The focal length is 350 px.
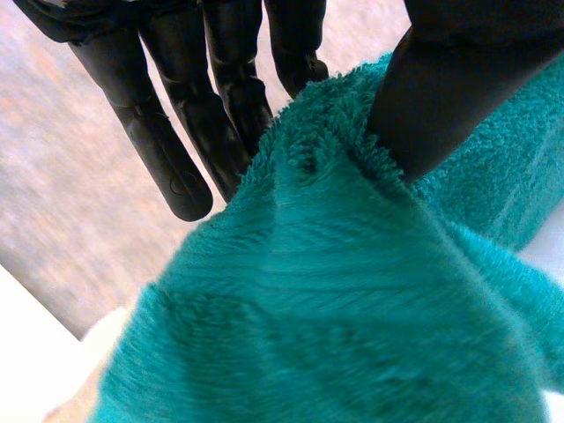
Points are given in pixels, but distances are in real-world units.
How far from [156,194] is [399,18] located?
2.213 ft

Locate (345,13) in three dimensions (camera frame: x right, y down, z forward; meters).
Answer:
(0.135, -0.438, 0.748)

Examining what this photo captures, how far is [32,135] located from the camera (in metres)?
0.583

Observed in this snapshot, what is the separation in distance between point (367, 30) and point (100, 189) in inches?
26.03

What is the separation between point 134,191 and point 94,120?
144 millimetres

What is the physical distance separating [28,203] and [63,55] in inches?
10.28

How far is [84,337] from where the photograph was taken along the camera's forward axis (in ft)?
2.308

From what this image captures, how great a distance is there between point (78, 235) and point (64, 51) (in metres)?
0.322

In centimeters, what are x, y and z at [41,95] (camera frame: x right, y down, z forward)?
(-40.3, -19.9, 57.3)

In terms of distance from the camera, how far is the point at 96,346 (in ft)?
2.169

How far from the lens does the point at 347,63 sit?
2.576 feet

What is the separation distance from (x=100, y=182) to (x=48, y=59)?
21.6cm

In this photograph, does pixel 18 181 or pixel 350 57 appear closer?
pixel 18 181

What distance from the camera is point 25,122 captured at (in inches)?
22.64

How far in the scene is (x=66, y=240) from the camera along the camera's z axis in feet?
2.111

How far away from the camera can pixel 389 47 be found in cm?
80.9

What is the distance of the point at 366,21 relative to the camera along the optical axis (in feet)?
2.524

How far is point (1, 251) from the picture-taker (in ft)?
2.000

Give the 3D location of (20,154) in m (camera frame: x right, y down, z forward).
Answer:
(-0.448, -0.102, 0.585)
